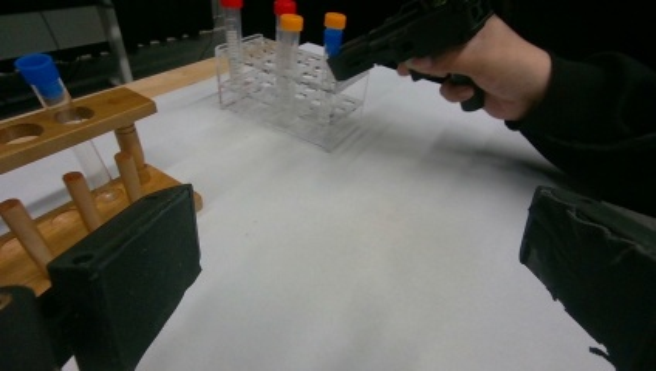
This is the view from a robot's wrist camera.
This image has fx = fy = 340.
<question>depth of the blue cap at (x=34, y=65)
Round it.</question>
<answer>7in.</answer>
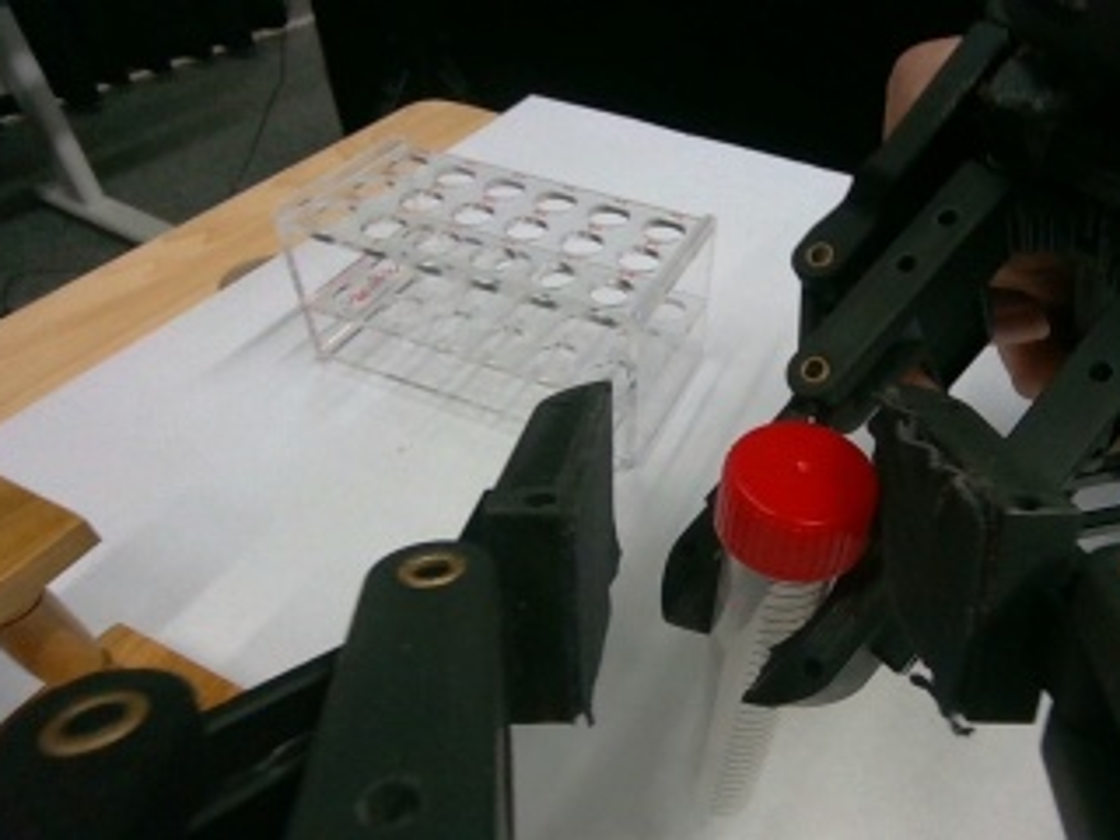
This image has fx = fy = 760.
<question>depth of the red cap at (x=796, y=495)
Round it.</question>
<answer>4in.</answer>
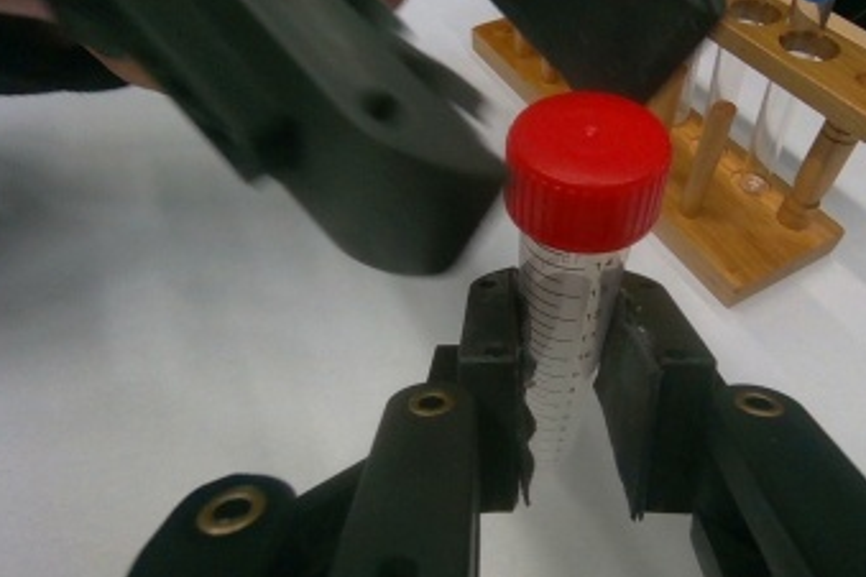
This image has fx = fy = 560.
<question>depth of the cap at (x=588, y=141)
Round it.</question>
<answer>2in.</answer>
